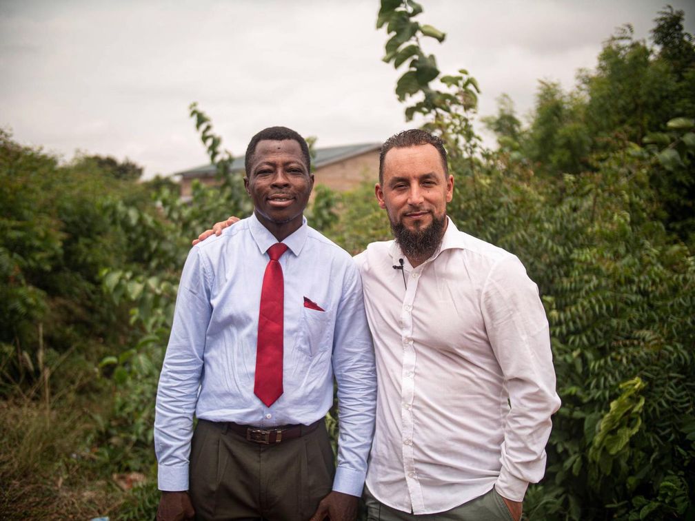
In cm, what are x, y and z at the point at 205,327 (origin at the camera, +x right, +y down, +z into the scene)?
(-63, 30, 230)

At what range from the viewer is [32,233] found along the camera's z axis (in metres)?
6.61

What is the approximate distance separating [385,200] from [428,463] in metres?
1.13

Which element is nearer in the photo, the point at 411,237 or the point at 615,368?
the point at 411,237

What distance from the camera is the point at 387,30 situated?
413 cm

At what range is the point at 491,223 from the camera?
3.59 m

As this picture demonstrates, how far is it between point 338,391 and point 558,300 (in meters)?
1.76

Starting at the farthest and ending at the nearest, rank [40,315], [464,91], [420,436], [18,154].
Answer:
[18,154] → [40,315] → [464,91] → [420,436]

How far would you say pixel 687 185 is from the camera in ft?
16.1

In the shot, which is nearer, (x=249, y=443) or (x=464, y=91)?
(x=249, y=443)

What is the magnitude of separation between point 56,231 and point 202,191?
12.1 feet

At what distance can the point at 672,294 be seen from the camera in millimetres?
3131

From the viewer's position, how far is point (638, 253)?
3375 millimetres

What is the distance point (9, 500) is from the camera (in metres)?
3.68

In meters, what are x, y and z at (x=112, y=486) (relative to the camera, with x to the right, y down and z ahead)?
(-1.97, 1.90, 4.32)

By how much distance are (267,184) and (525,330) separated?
1.26m

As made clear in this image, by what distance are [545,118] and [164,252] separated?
17.7 ft

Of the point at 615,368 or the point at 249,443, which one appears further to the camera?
the point at 615,368

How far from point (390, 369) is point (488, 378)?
1.35 feet

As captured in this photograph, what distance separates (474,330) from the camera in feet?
6.86

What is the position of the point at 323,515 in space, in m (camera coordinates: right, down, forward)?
(-0.11, 1.11, 2.25)

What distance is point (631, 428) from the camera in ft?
8.92

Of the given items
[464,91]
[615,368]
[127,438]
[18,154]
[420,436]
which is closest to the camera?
[420,436]
